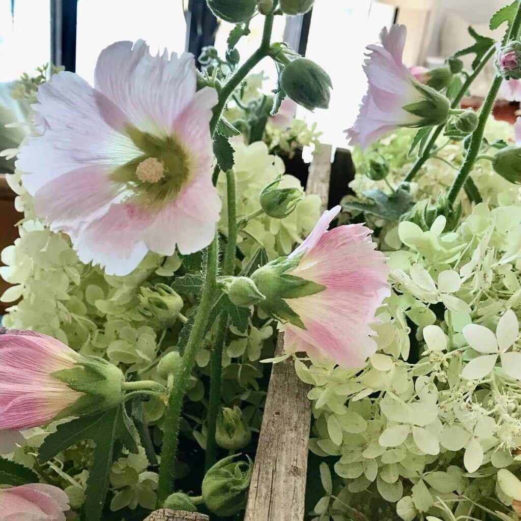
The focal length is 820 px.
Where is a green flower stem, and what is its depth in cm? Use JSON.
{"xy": [221, 328], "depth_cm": 39.8}
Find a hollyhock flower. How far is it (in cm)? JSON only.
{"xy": [125, 158], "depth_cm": 33.5}
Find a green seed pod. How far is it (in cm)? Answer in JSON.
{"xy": [227, 486], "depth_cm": 33.5}
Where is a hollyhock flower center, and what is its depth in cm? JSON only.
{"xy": [154, 170], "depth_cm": 32.8}
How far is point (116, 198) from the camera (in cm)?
32.7
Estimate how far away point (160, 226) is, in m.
0.30
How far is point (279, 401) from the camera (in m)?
0.36
